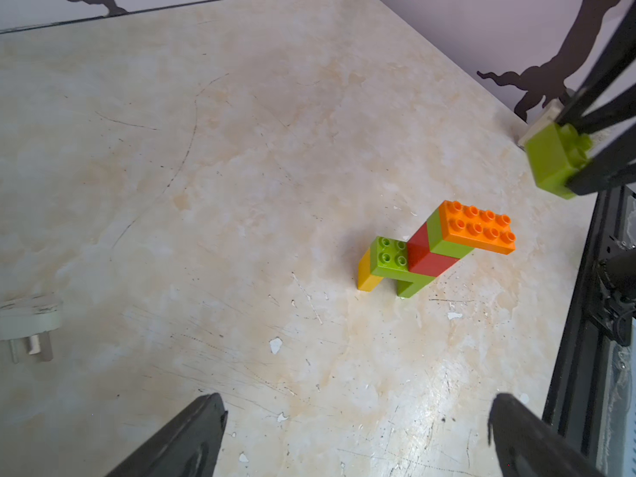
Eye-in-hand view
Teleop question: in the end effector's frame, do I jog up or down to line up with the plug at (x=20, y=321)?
Down
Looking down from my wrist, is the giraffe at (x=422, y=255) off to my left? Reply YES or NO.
NO
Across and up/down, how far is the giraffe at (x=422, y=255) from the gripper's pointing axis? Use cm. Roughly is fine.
Right 6cm / down 3cm
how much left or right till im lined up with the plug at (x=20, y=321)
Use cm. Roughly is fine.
Left 22cm
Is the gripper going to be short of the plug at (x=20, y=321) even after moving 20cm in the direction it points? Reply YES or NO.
NO
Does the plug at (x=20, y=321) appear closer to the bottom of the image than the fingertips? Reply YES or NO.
NO
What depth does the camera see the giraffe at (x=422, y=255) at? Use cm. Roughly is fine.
Approx. 26cm
